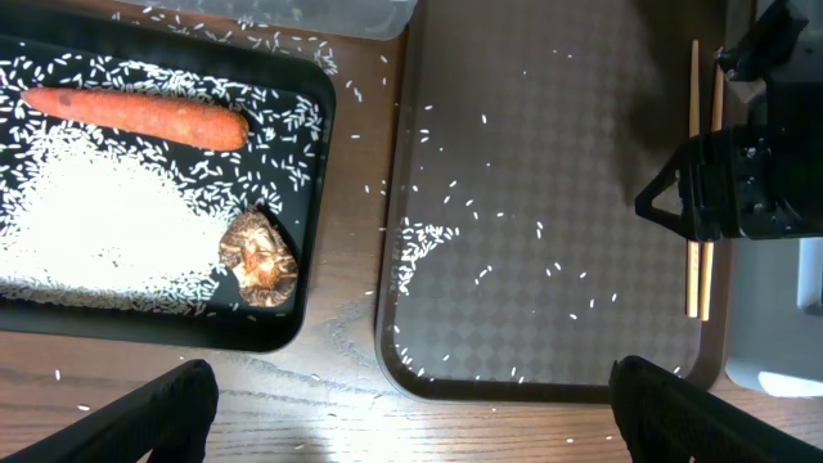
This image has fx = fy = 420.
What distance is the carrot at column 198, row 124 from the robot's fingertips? 9.3 in
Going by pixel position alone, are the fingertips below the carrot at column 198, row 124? yes
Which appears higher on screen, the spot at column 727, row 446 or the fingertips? the fingertips
